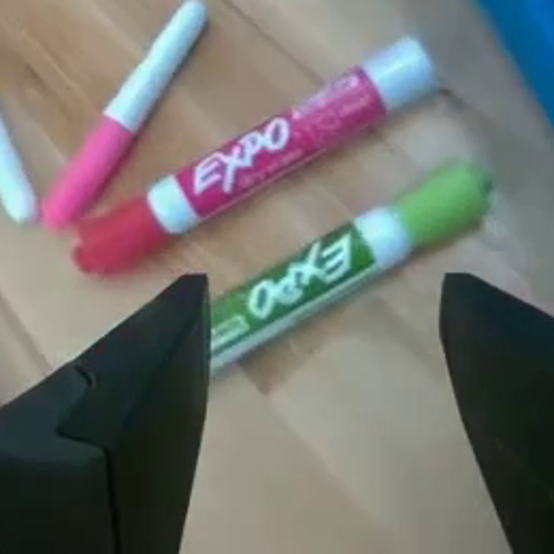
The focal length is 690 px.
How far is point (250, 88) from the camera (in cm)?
22.8
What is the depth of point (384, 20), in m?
0.23
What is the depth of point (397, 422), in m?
0.19
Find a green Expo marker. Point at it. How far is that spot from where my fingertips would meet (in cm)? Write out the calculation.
Where the fingertips would meet: at (329, 298), depth ≈ 10.9 cm
Green Expo marker: at (348, 261), depth ≈ 18.9 cm
Ahead = object depth − fingertip depth = 18.9 − 10.9 = 8.0 cm
Right of the fingertips ≈ 1.3 cm
Down from the fingertips ≈ 0.3 cm
Distance = √(ahead² + right² + down²) = √(8.0² + 1.3² + 0.3²) = 8.1 cm
